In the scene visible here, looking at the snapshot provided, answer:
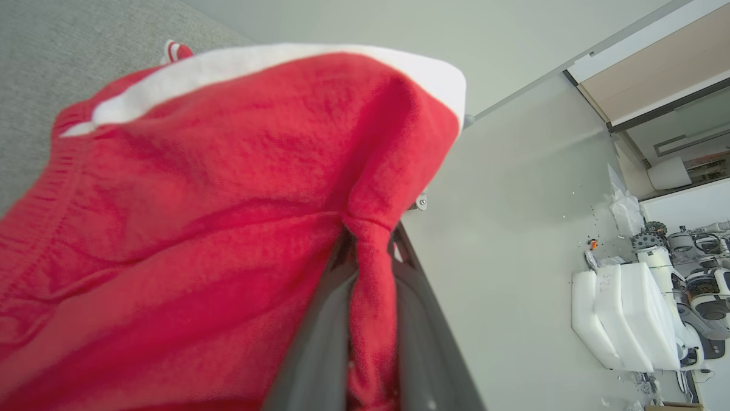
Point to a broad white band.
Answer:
(238, 64)

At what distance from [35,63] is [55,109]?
2.8cm

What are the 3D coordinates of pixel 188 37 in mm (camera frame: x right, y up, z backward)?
(-123, 117, -202)

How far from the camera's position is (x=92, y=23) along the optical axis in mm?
162

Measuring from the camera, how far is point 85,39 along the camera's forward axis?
0.157m

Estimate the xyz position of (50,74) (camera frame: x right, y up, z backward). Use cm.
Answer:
(-16.1, 6.7, -14.1)

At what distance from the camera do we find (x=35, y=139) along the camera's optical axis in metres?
0.131

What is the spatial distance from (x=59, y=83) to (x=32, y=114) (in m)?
0.022

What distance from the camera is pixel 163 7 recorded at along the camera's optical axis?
0.199 meters

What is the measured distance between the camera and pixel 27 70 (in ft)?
0.443

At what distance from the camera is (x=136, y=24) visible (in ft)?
0.589

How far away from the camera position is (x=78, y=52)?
153 mm

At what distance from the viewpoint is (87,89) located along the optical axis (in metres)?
0.151

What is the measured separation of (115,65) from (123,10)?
4.6 centimetres
